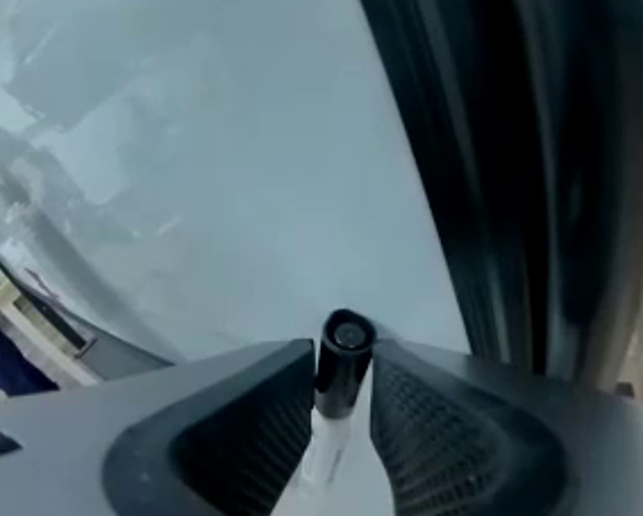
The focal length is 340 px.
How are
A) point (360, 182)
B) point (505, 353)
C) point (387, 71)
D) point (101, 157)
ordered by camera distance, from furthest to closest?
point (101, 157), point (505, 353), point (360, 182), point (387, 71)

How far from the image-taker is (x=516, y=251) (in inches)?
2.65

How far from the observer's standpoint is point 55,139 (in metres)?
0.14

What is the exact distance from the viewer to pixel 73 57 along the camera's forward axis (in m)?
0.09

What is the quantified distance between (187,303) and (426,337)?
128 mm

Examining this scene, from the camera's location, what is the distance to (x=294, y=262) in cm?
11.2

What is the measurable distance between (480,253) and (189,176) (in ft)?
0.29

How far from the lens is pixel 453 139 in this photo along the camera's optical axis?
0.188ft

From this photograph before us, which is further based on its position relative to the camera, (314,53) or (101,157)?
(101,157)

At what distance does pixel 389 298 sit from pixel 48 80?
153 millimetres

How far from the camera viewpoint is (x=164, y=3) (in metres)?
0.06

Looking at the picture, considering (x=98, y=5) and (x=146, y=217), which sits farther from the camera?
(x=146, y=217)

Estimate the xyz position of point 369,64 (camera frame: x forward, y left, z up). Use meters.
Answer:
(0.056, -0.009, 0.036)

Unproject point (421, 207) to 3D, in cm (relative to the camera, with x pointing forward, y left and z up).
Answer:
(7.6, -2.3, 1.1)

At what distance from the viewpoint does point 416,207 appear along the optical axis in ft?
0.25

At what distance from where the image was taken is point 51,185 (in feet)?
0.58

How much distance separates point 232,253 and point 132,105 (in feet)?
0.20

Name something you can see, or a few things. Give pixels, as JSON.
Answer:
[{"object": "marker", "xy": [344, 367]}]
